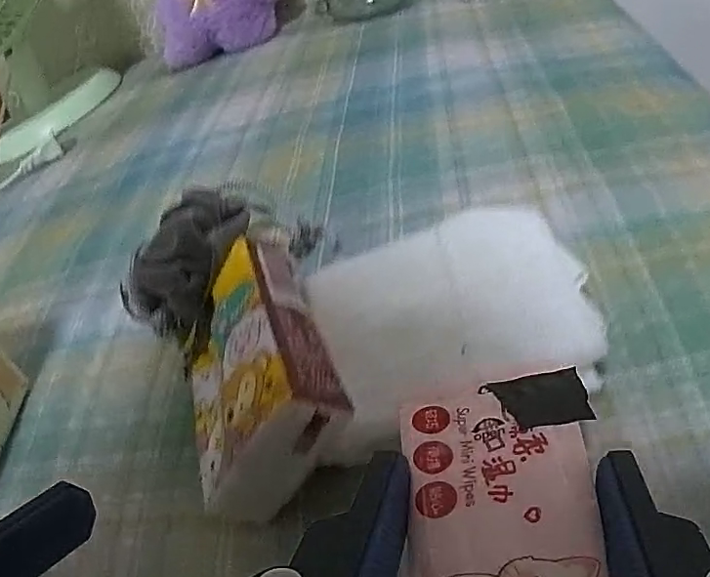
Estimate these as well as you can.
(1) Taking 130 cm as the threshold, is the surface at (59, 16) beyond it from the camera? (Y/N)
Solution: N
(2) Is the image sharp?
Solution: No, it is somewhat blurry, especially around the dark grey item.
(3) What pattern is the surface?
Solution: Plaid
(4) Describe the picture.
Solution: A gripper is at a pink pack of mini wipes, near a yellow and brown cartoon package, a white sheet of soft material and a dark grey bundle on a checked cloth.
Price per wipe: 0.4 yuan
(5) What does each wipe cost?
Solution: 0.4 yuan
